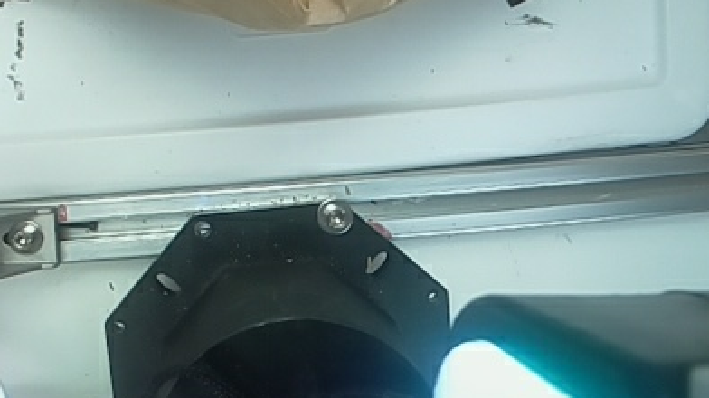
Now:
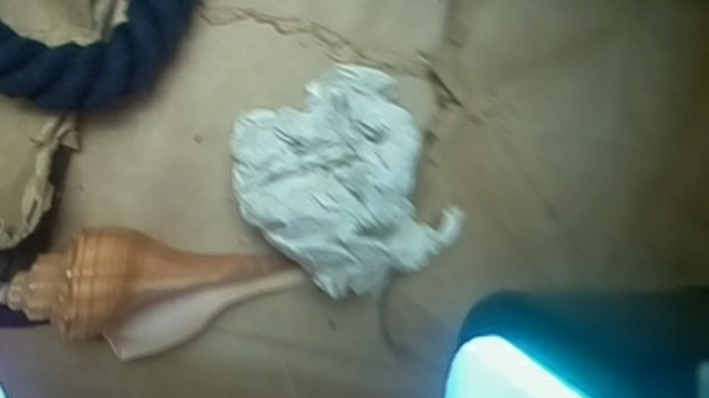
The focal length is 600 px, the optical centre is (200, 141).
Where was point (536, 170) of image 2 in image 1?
out of view
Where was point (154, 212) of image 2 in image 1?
out of view
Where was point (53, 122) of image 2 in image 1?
out of view
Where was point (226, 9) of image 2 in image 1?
out of view
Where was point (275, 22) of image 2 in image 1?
out of view
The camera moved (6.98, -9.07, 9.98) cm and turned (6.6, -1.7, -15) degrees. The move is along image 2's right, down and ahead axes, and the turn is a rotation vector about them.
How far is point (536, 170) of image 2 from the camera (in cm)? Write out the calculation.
Same point in image 1: out of view, so can't triangulate
Estimated depth ≈ 17.0 cm
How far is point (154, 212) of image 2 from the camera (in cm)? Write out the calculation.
Same point in image 1: out of view, so can't triangulate
Estimated depth ≈ 17.8 cm
